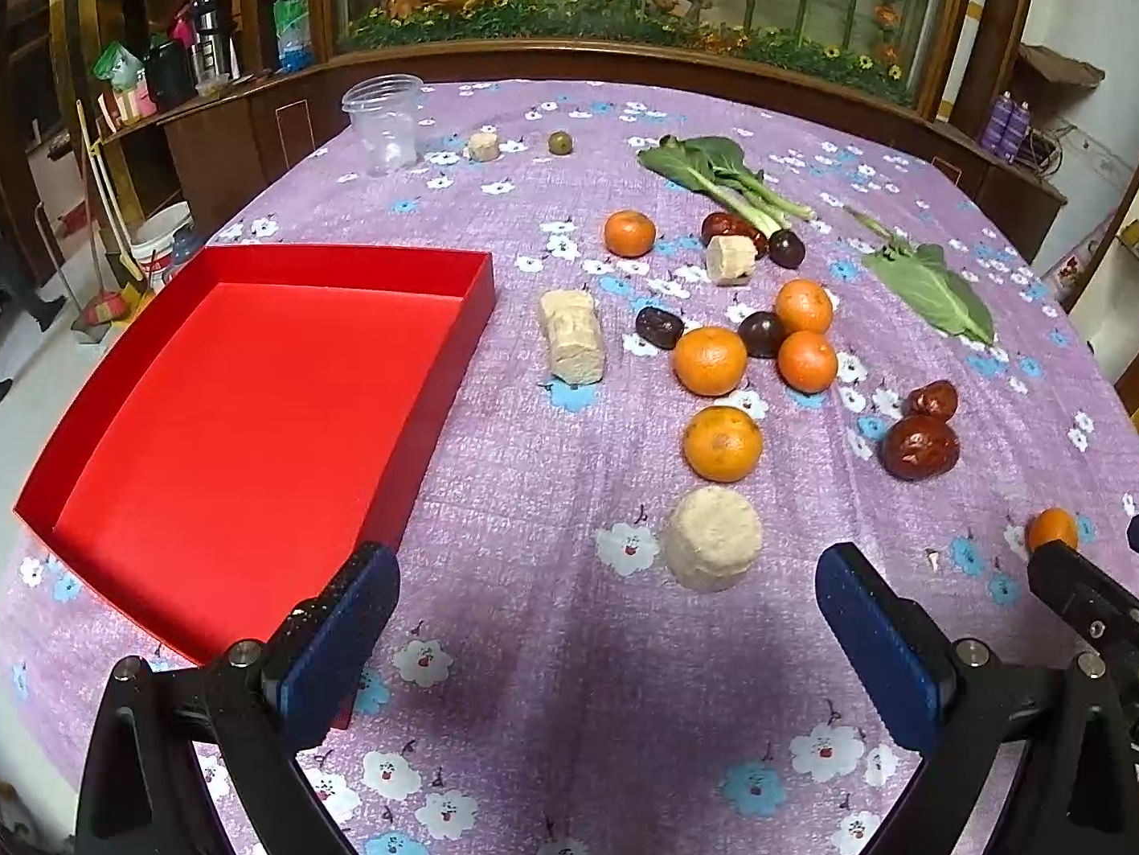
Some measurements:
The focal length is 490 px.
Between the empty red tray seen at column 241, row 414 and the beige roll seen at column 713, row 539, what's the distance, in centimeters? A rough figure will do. ~24 centimeters
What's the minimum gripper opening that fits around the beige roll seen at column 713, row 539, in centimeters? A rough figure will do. Best guess: 4 centimeters.
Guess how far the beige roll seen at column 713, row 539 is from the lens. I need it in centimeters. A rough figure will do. Roughly 16 centimeters from the viewpoint.
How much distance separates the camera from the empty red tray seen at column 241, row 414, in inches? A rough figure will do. Roughly 8 inches from the viewpoint.
